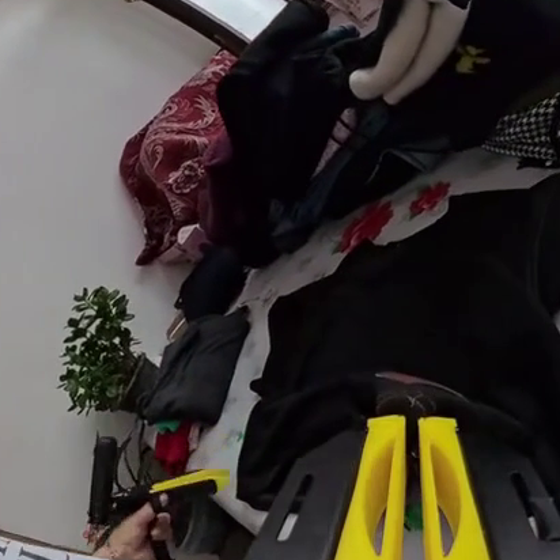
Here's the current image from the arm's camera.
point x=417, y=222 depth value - 674 millimetres
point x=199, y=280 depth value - 1521 millimetres
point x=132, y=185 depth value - 2050 millimetres
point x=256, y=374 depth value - 885 millimetres
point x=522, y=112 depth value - 488 millimetres
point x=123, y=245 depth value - 2001 millimetres
